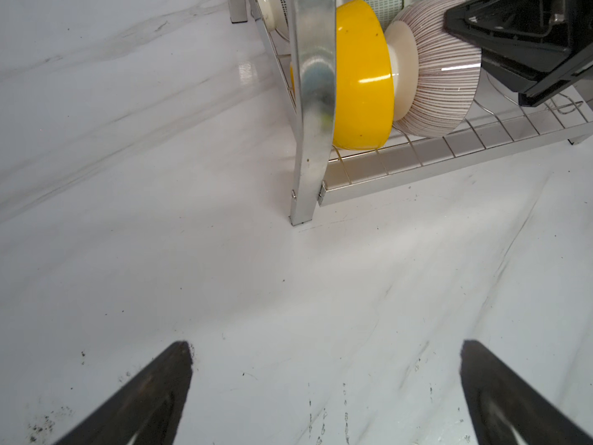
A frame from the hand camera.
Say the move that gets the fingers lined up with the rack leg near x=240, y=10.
left 10.2 cm, then up 12.6 cm

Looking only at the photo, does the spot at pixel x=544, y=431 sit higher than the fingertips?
no

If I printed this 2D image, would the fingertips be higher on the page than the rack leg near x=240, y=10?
no

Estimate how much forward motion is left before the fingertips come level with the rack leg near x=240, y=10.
34.7 cm

